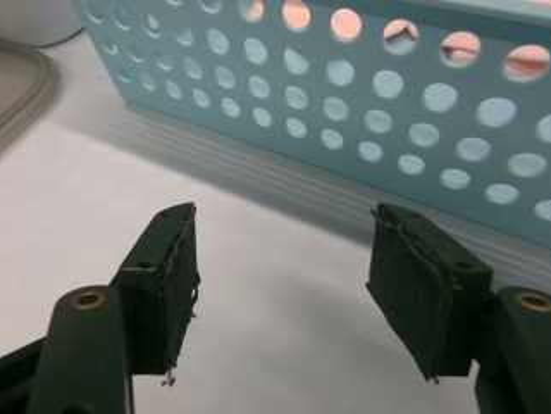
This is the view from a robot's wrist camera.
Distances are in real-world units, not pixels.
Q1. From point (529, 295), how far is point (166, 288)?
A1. About 0.063 meters.

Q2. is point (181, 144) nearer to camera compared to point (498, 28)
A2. No.

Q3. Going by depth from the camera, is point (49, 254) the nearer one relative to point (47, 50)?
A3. Yes.

